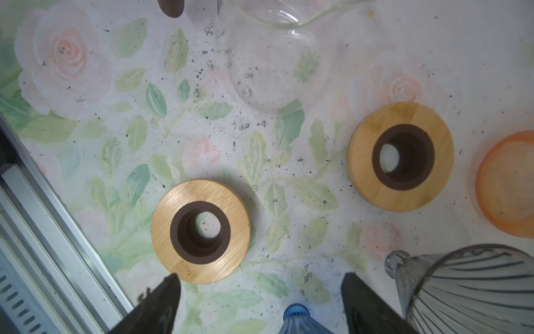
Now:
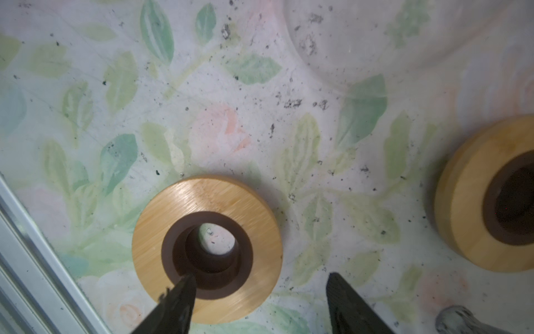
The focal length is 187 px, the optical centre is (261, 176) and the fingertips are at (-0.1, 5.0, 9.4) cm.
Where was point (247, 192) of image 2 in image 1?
[220, 185]
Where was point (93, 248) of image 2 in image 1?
[124, 247]
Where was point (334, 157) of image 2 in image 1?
[278, 155]
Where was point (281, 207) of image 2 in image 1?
[249, 195]
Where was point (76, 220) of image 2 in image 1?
[112, 229]
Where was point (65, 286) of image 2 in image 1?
[106, 280]
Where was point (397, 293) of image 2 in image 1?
[347, 247]
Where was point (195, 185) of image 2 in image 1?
[187, 185]
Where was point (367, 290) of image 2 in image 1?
[324, 249]
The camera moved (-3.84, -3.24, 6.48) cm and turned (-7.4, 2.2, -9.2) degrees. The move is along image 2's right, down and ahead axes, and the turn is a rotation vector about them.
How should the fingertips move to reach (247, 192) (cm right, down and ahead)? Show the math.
Match in image 1: (220, 185)
Lens distortion: small
Without the rotation = (220, 185) rotated by (7.4, -2.2, 9.2) degrees = (213, 154)
Disparity in y = 154 - 192 = -38 px
Pixels from centre = 154 - 176 = -22 px
Depth = (focal length * move down - pixels from centre * move ahead) / disparity = (187 * (-3.24) - (-22) * 6.48) / (-38) = (-605.88 - (-142.56)) / (-38) = -463.32 / (-38) = 12.2 cm
Right of the camera = (x - centre x) * depth / focal length = (247 - 261) * 12.2 / 187 = -0.9 cm
Down from the camera = (y - centre y) * depth / focal length = (192 - 176) * 12.2 / 187 = 1.0 cm
From the fingertips = (right, down, depth) - fingertips = (-0.9, 1.0, 12.2) - (-0.1, 5.0, 9.4) = (-0.8, -4.0, 2.8) cm
Is that point where the fingertips would close? no
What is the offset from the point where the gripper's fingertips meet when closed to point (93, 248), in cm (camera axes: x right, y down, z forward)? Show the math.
Match in image 1: (124, 247)
Lens distortion: small
Without the rotation = (124, 247) rotated by (7.4, -2.2, 9.2) degrees = (110, 199)
Disparity in y = 199 - 248 = -49 px
Pixels from centre = 199 - 176 = 23 px
Depth = (focal length * move down - pixels from centre * move ahead) / disparity = (187 * (-3.24) - 23 * 6.48) / (-49) = (-605.88 - 149.04) / (-49) = -754.92 / (-49) = 15.4 cm
Right of the camera ≈ -13.9 cm
Down from the camera ≈ 5.5 cm
From the fingertips = (right, down, depth) - fingertips = (-13.9, 5.5, 15.4) - (-0.1, 5.0, 9.4) = (-13.8, 0.5, 6.0) cm
Is that point where the fingertips would close? no
